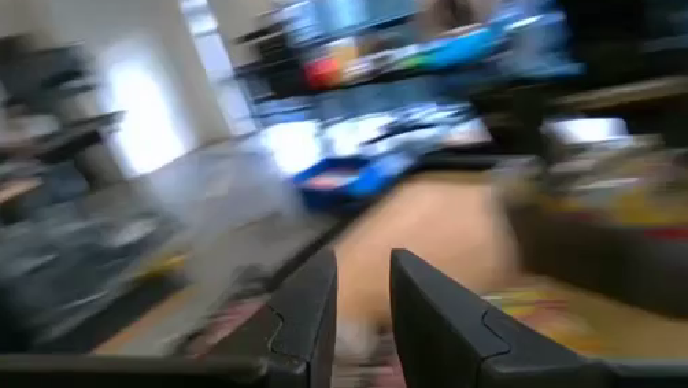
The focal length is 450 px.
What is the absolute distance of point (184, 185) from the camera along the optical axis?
4.238m

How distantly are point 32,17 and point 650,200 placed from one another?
469.9 cm

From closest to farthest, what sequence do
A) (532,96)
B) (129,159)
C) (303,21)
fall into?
(532,96)
(303,21)
(129,159)

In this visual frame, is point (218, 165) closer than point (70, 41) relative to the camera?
No

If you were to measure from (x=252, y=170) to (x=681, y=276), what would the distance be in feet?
12.603

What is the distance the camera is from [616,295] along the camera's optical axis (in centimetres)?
41.0

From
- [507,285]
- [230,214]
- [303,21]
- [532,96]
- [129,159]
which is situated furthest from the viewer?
[129,159]

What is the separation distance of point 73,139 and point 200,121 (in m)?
1.251

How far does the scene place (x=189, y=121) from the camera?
14.560ft

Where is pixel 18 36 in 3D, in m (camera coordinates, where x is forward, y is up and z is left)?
(3.625, 1.362, 2.815)

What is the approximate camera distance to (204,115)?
14.752ft

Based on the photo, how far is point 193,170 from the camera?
4440mm

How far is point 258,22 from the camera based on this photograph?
3.900 meters

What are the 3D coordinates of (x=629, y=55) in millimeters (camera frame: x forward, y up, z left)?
(261, 79, -164)

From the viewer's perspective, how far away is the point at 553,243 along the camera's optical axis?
0.438m

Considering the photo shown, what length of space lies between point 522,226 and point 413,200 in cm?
29.4

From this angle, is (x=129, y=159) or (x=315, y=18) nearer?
(x=315, y=18)

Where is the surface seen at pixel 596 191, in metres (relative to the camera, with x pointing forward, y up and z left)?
(0.398, 0.002, -0.220)

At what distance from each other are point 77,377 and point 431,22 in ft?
10.977

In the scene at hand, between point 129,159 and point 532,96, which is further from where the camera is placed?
point 129,159

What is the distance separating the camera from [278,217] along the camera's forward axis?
113.46 inches

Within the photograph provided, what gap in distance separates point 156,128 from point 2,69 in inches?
52.84

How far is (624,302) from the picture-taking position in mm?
408
